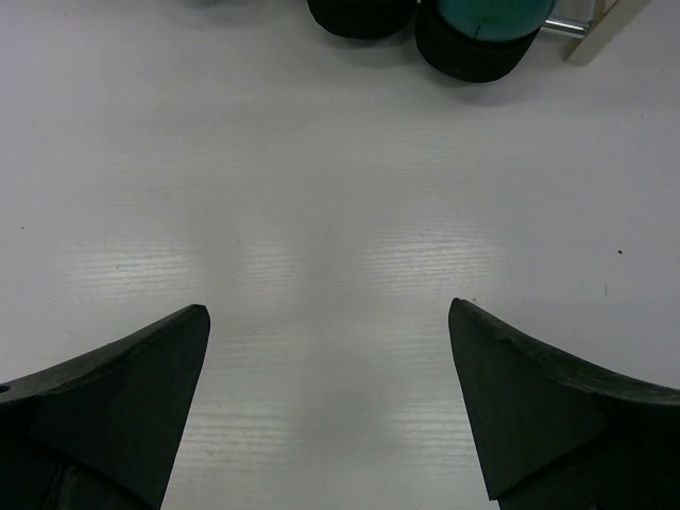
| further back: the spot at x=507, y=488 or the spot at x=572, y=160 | The spot at x=572, y=160 |
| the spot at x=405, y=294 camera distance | 28.6 cm |
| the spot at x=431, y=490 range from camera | 27.4 cm |
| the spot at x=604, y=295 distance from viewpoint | 28.4 cm |
